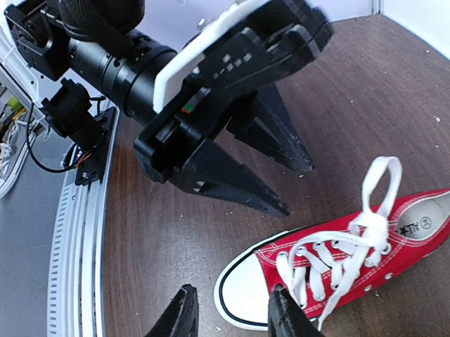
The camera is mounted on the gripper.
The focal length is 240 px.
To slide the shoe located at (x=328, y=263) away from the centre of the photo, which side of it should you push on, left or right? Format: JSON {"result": "left"}
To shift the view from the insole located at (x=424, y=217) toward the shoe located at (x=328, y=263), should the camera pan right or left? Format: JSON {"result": "left"}
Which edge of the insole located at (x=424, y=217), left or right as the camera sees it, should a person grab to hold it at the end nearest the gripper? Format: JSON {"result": "left"}
